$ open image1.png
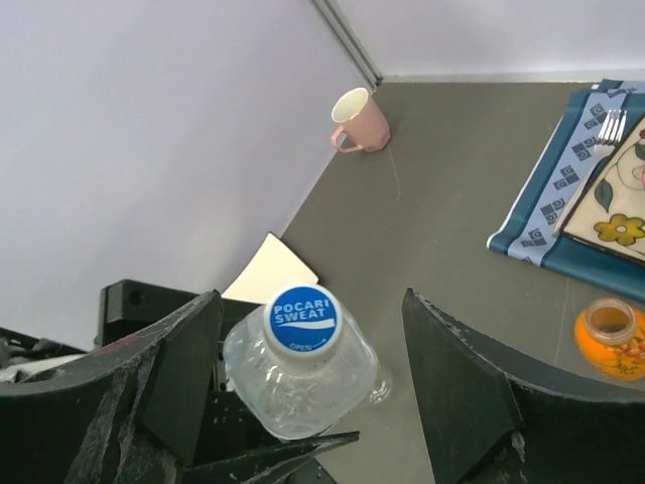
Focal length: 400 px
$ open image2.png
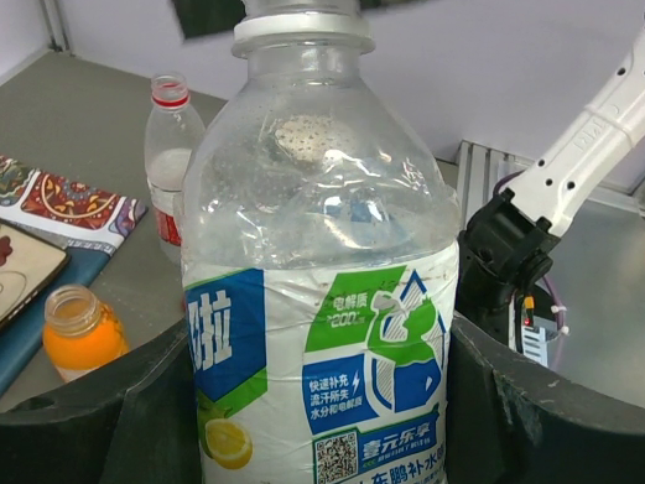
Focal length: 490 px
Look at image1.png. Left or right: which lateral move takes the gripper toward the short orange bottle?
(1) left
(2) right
(2)
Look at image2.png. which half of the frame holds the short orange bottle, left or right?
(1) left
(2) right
(1)
